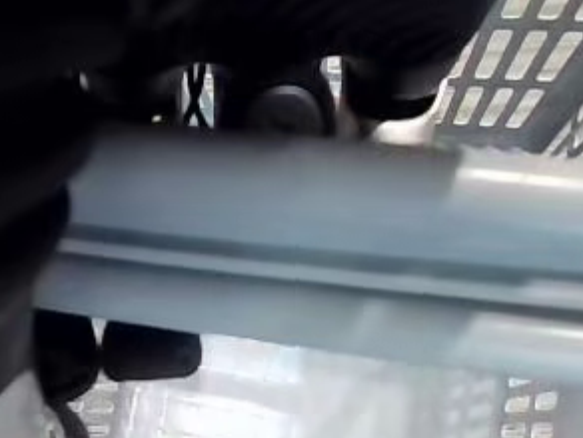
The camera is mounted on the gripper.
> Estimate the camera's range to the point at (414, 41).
83 mm
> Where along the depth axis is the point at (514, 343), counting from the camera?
75 mm
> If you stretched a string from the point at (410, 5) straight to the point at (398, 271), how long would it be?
29 mm
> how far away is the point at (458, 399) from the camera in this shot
326 mm
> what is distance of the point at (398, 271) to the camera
72 mm
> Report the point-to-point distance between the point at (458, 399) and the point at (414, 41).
278 mm
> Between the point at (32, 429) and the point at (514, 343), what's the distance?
62 mm
